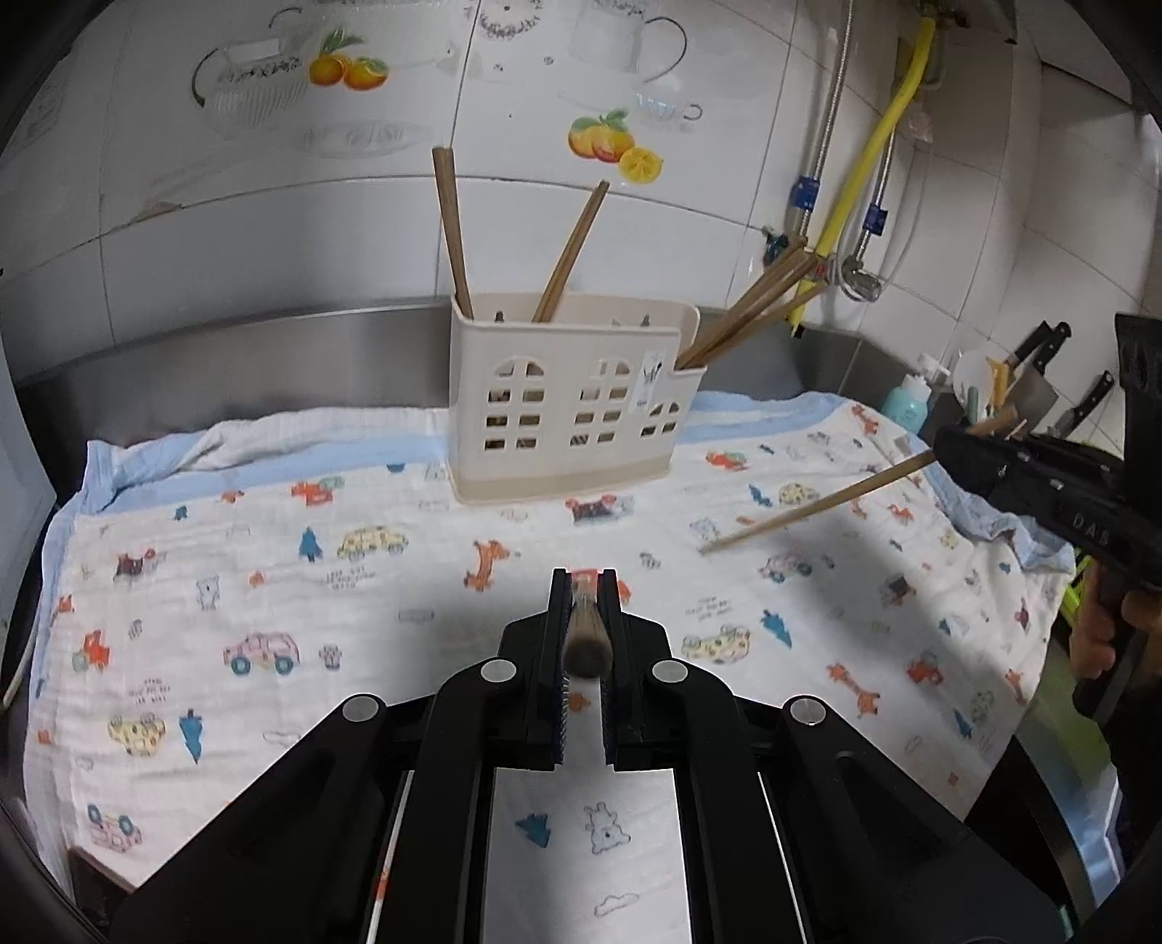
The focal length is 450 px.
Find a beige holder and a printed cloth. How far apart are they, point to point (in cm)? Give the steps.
Beige holder: pixel (574, 404), depth ≈ 30.1 cm
Printed cloth: pixel (917, 650), depth ≈ 27.1 cm
Difference across the image ≈ 34.1 cm
Depth difference = 30.1 - 27.1 = 3.0 cm
Total distance = √(difference across the image² + depth difference²) = √(34.1² + 3.0²) = 34.2 cm
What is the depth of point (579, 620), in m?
0.095
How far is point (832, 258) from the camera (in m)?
0.493
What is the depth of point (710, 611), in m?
0.285
